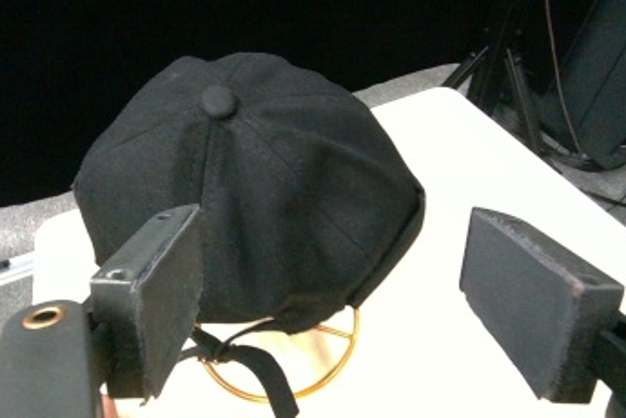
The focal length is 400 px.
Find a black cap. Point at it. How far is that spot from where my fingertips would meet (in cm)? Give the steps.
Where the fingertips would meet: at (324, 222), depth ≈ 11.2 cm
Black cap: at (238, 137), depth ≈ 17.7 cm
Ahead = object depth - fingertip depth = 17.7 - 11.2 = 6.5 cm
Right of the fingertips ≈ -3.3 cm
Down from the fingertips ≈ -3.4 cm
Total distance = √(ahead² + right² + down²) = √(6.5² + (-3.3)² + (-3.4)²) = 8.0 cm
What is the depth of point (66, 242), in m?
0.463
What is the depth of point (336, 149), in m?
0.190
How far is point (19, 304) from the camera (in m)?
1.111
